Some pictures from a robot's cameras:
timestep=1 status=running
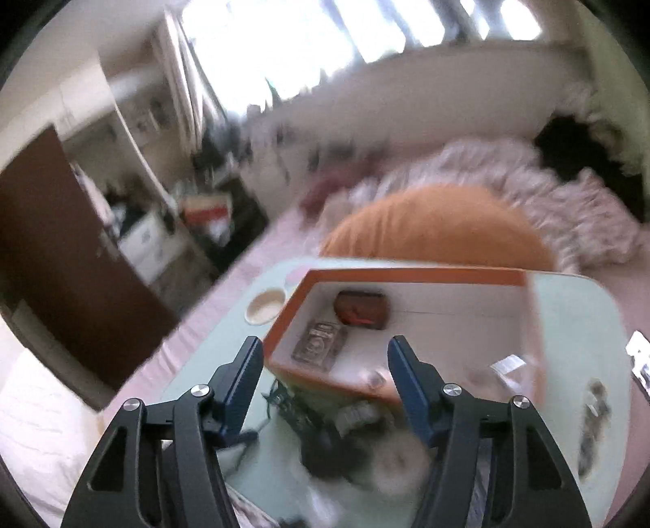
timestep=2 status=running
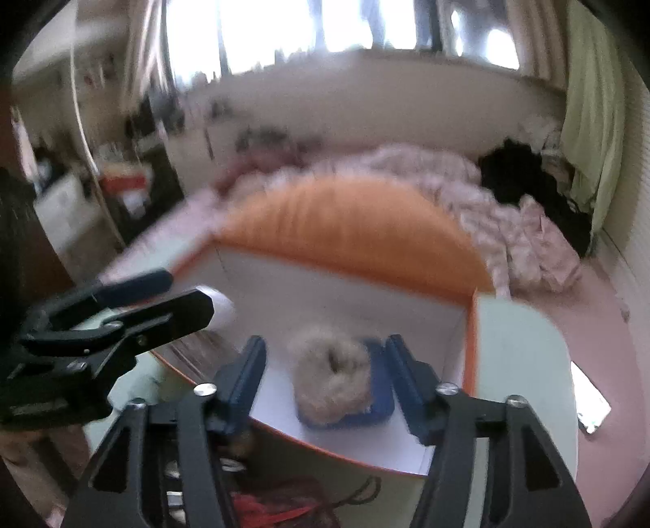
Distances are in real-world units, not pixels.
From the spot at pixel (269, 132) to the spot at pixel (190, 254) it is 138.4 cm.
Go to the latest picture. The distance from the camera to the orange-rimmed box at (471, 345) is 13.2 cm.
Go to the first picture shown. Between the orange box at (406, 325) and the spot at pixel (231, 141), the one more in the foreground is the orange box at (406, 325).
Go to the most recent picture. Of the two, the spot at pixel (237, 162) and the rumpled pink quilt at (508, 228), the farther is the spot at pixel (237, 162).
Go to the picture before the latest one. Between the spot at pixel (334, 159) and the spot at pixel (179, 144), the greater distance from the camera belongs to the spot at pixel (179, 144).
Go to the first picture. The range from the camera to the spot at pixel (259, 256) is 106.9 cm.
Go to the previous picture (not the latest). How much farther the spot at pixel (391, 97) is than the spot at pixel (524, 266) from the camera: 84.6 cm.
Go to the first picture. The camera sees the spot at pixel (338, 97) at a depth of 126.9 cm.
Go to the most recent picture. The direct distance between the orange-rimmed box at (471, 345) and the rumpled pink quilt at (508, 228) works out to 50.7 cm.
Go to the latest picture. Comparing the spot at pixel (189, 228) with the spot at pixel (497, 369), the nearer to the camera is the spot at pixel (497, 369).
